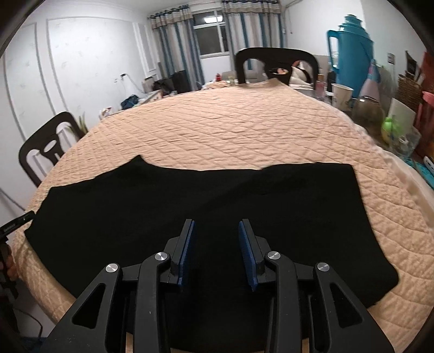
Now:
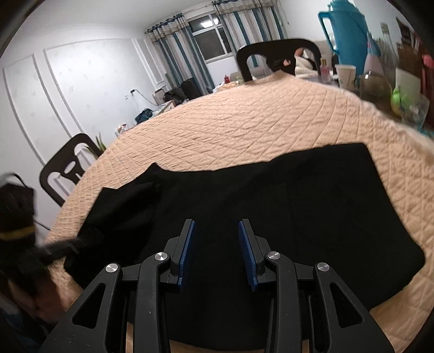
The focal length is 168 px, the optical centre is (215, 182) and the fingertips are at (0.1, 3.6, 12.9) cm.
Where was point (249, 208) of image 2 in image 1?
[233, 214]
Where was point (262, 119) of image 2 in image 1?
[253, 125]
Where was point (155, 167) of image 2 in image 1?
[139, 159]
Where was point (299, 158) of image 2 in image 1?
[289, 171]
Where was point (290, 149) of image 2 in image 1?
[279, 160]
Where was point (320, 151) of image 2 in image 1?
[309, 167]
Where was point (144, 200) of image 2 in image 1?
[125, 192]
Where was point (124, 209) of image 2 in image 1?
[103, 199]
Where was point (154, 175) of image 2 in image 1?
[138, 168]
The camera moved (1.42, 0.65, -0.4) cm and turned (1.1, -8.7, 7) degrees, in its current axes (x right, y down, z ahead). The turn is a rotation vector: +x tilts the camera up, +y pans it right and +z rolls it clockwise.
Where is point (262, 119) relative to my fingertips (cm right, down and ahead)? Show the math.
Match in image 1: (253, 125)
Lens distortion: too large to triangulate
Estimated depth ≈ 31.0 cm
Right of the camera ≈ 9.5 cm
Down from the camera ≈ -12.7 cm
From the fingertips = (right, down, depth) − fingertips = (9.5, -12.7, 31.0) − (0.1, 3.6, 12.9) = (9.4, -16.3, 18.1) cm
Is that point where the fingertips would close? no
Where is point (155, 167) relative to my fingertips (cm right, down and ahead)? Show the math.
Match in image 1: (139, 159)
Lens distortion: too large to triangulate
Estimated depth ≈ 27.3 cm
Right of the camera ≈ -10.3 cm
Down from the camera ≈ -2.6 cm
From the fingertips = (right, down, depth) − fingertips = (-10.3, -2.6, 27.3) − (0.1, 3.6, 12.9) = (-10.4, -6.2, 14.4) cm
Is that point where the fingertips would close? no
